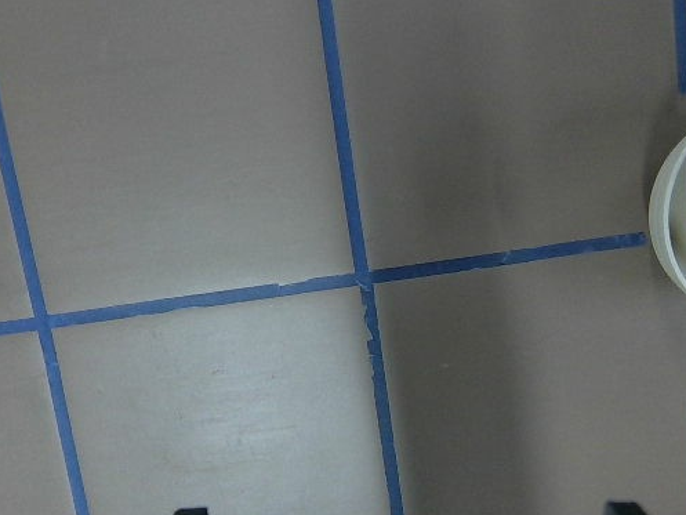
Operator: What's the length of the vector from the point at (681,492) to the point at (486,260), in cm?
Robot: 24.0
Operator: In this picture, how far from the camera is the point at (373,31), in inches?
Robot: 17.8
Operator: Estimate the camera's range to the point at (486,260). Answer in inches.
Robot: 18.4
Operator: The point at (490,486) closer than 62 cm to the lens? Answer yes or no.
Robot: Yes.
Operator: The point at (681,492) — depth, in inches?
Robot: 19.0
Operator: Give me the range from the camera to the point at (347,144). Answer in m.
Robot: 0.460
